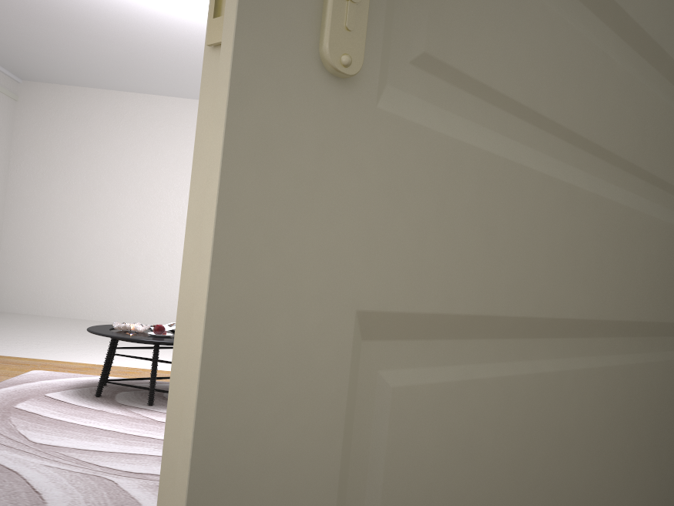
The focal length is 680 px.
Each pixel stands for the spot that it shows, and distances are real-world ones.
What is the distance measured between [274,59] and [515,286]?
0.99ft

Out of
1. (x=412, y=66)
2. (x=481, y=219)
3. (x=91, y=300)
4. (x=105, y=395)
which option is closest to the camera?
(x=412, y=66)

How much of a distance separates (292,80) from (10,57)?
30.5 ft

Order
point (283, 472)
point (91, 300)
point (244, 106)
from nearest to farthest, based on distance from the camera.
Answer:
point (244, 106) < point (283, 472) < point (91, 300)

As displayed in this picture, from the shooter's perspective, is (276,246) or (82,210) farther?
(82,210)

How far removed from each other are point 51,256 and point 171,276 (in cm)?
166

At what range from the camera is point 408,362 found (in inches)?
18.6

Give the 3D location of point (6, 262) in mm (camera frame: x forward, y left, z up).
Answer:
(9498, 4566, -134)

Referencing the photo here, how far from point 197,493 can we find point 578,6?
550mm

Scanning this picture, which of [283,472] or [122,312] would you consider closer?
[283,472]

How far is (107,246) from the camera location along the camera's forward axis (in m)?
9.55

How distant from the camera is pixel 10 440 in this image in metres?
3.36

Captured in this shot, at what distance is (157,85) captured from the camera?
9.06 m

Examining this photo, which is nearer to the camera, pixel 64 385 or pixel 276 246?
pixel 276 246

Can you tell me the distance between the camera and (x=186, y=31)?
22.2 feet

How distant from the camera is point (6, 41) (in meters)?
7.76

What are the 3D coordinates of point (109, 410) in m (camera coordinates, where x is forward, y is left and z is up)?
(4.18, 1.39, -0.96)

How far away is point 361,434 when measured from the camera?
438 millimetres

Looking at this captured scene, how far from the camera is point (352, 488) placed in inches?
17.1

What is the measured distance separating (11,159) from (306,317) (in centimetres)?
1028

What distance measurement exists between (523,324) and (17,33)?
8.11m

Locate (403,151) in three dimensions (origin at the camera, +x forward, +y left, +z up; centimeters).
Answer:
(44, -4, 6)

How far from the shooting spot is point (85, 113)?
31.4 feet
